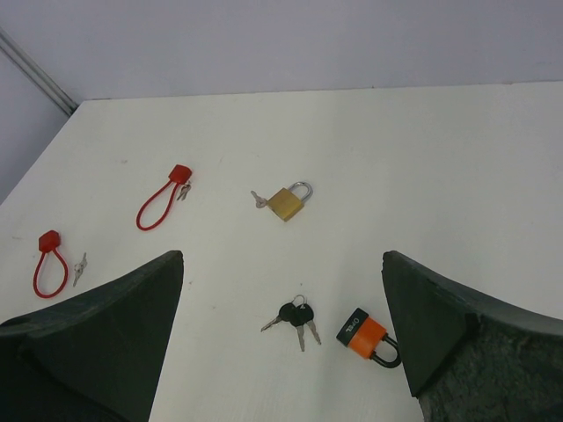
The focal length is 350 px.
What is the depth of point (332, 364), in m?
0.409
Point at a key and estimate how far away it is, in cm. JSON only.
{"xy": [286, 312], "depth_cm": 45.4}
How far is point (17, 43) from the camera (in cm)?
80.8
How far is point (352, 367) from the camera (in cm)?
40.1
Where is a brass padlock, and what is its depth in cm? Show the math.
Location: (286, 204)
Endpoints: (281, 188), (288, 220)
Size in pixels = sqrt((288 - 281)**2 + (220 - 188)**2) = 33 px
Physical size ~ 5.4 cm
Depth = focal length * physical size / size in pixels = 350 * 5.4 / 33 = 57.3 cm
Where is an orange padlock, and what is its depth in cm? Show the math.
Location: (361, 334)
Endpoints: (363, 357), (384, 327)
Size in pixels = sqrt((384 - 363)**2 + (357 - 327)**2) = 37 px
Physical size ~ 4.1 cm
Depth = focal length * physical size / size in pixels = 350 * 4.1 / 37 = 38.8 cm
